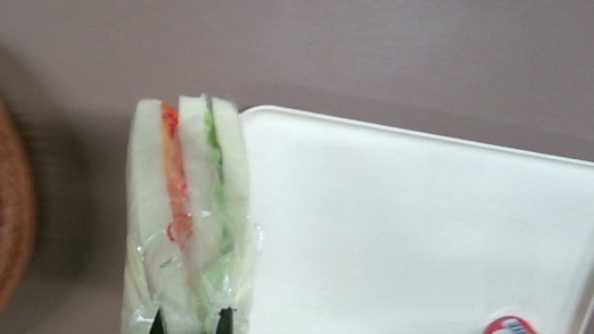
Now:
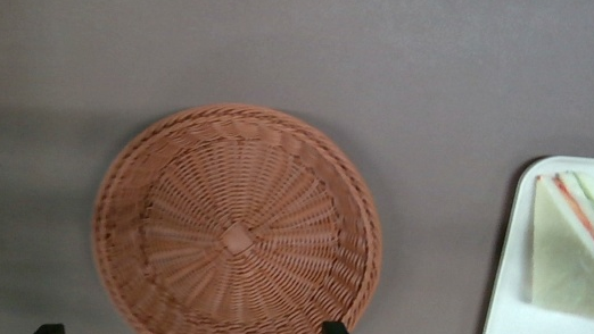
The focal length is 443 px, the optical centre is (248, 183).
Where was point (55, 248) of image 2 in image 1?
out of view
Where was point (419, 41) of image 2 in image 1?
out of view
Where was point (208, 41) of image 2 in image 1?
out of view
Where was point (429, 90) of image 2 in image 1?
[113, 7]
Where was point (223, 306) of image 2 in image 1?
out of view
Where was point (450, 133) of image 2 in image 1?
[141, 67]
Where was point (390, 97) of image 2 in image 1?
[64, 11]
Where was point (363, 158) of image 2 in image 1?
[34, 90]
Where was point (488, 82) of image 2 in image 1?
[185, 5]
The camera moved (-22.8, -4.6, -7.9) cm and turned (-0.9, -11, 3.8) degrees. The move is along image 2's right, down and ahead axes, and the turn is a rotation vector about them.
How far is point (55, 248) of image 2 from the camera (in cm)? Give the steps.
Same point in image 1: out of view, so can't triangulate
Estimated depth ≈ 52.8 cm
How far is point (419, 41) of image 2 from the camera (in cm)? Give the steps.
Same point in image 1: out of view, so can't triangulate
Estimated depth ≈ 42.8 cm
